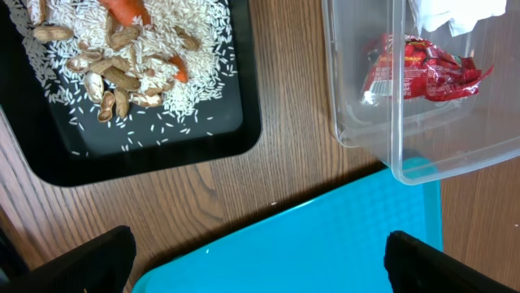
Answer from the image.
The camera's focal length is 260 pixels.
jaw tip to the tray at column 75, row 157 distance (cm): 23
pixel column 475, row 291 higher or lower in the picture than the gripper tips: lower
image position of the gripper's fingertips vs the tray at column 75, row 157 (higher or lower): lower
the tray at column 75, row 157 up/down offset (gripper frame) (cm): 4 down
